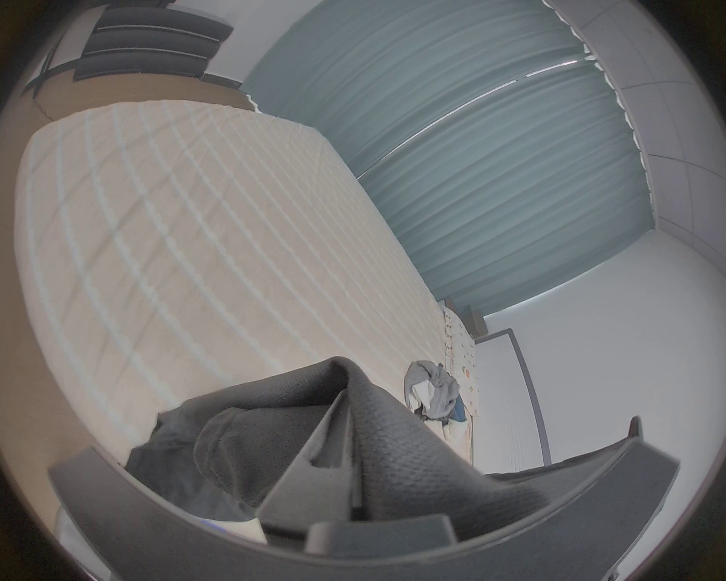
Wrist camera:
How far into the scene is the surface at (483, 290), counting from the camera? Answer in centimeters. approximately 163.5 cm
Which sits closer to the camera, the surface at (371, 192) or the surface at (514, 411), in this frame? the surface at (514, 411)
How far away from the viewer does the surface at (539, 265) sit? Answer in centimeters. approximately 134.0 cm
